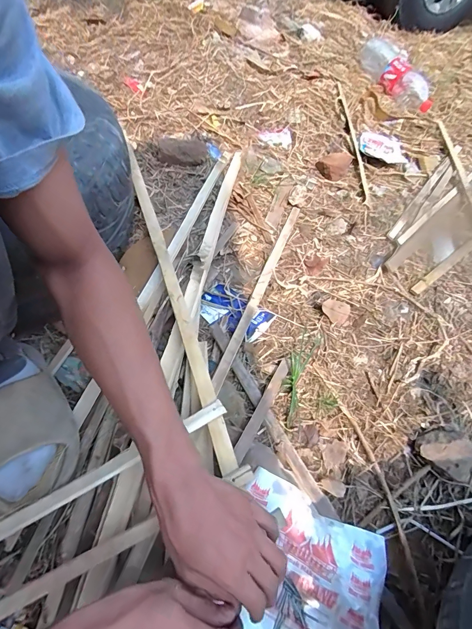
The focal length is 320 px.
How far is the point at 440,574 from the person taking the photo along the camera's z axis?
16.27 inches

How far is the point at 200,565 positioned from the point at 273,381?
0.869 feet

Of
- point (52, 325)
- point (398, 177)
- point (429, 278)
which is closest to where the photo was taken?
point (52, 325)

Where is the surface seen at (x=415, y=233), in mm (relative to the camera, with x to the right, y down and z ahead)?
(389, -175, 692)

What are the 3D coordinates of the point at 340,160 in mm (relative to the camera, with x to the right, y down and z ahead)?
(270, -399, 823)

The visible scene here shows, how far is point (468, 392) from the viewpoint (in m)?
0.529

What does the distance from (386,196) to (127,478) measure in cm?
79.2

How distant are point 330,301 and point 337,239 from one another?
0.192 m

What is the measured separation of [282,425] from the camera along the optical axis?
482mm

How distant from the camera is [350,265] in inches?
25.89

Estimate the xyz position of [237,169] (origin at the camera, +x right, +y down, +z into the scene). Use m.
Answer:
(0.003, -0.361, 0.791)

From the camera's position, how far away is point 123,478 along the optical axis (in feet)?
1.319

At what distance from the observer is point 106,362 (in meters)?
0.299

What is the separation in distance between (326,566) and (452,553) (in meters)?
0.182

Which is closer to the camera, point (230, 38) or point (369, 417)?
point (369, 417)

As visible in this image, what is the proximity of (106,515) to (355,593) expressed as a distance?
312mm

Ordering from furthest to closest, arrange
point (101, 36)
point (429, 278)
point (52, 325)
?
point (101, 36)
point (429, 278)
point (52, 325)

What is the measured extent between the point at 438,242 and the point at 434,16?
1478mm

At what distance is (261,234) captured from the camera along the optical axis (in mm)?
688

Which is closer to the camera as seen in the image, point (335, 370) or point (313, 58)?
point (335, 370)

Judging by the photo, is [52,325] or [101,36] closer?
[52,325]

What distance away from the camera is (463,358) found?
566mm

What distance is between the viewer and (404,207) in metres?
0.759
